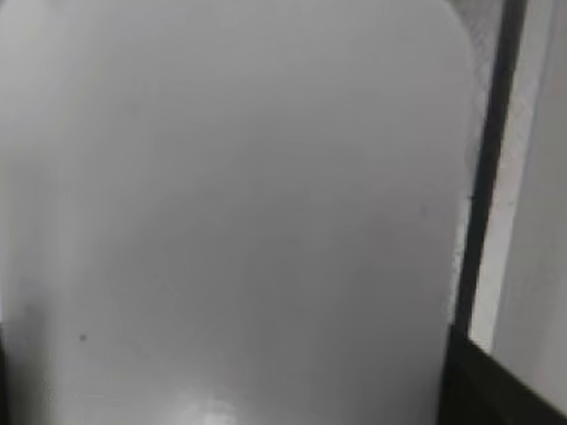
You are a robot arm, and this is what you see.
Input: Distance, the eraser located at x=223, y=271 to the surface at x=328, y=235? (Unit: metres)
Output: 0.015 metres.
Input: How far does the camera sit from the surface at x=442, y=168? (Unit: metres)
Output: 0.096 metres.
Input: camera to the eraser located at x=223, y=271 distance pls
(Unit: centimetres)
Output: 9.6 centimetres.
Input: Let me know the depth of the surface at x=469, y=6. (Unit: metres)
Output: 0.129 metres.
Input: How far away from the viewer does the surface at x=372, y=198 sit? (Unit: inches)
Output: 3.8 inches.
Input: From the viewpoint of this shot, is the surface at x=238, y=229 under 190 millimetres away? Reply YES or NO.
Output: YES.
